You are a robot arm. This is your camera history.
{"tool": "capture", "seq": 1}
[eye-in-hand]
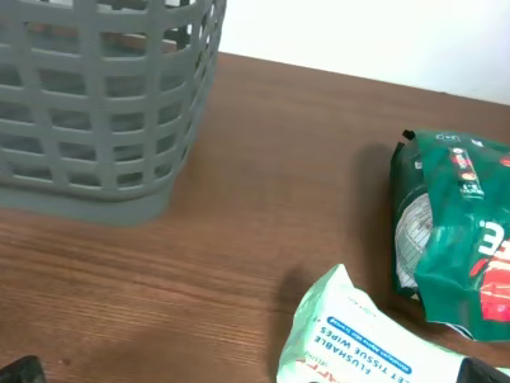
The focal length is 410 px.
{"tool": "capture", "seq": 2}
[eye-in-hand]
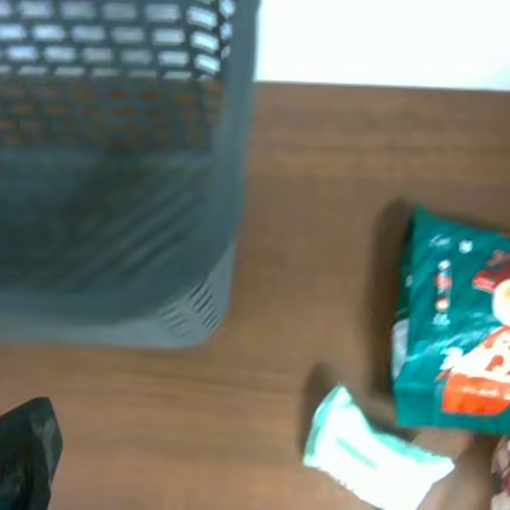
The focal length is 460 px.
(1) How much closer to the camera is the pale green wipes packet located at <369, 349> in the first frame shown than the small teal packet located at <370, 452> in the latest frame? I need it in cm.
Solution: 18.6 cm
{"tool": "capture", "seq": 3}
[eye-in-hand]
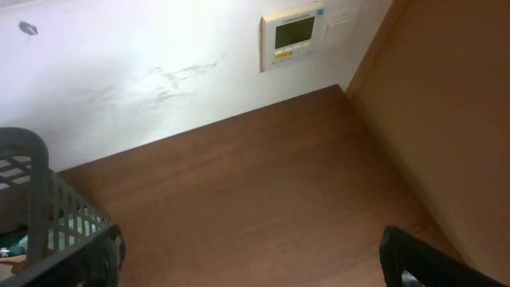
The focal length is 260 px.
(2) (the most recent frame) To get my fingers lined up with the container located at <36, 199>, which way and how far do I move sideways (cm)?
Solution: 23.7 cm to the left
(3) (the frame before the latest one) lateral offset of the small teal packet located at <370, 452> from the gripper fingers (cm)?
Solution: 7.1 cm to the right
